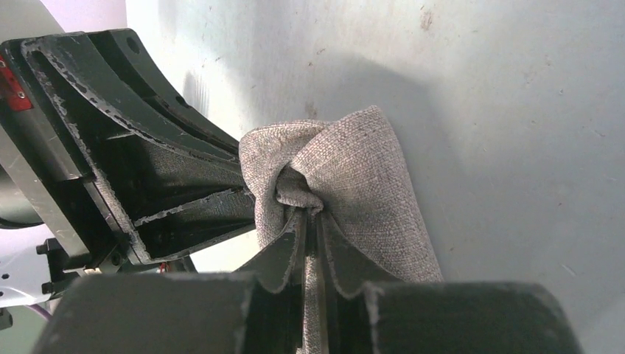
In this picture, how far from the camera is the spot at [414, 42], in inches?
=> ~4.3 in
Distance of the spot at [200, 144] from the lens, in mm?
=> ~140 mm
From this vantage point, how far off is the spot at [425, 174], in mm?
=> ~112 mm
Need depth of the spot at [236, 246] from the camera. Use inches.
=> ~10.6 in
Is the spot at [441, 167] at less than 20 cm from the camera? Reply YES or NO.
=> YES
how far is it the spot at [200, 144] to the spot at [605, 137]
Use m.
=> ~0.136 m
